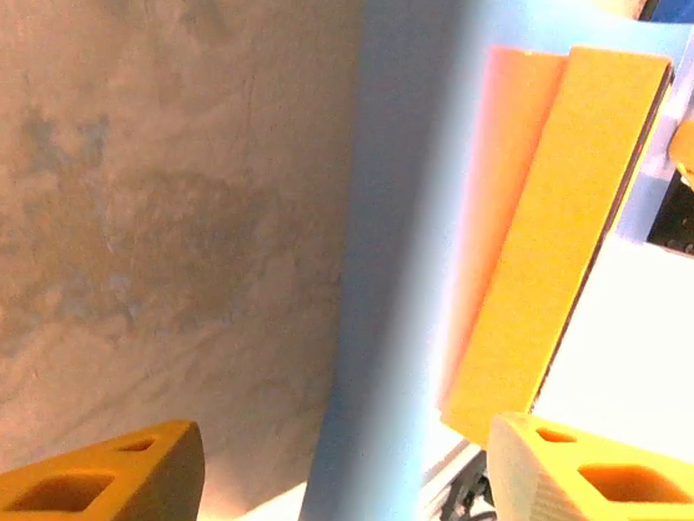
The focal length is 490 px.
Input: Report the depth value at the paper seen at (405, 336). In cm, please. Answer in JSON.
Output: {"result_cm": 19}
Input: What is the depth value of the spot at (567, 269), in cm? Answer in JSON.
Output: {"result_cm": 17}
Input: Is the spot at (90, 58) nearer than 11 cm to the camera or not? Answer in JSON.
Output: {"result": true}
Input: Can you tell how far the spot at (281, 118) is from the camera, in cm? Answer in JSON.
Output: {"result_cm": 13}
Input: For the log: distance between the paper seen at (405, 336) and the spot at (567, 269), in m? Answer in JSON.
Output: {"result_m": 0.06}
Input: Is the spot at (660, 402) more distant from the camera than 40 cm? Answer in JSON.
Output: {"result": true}
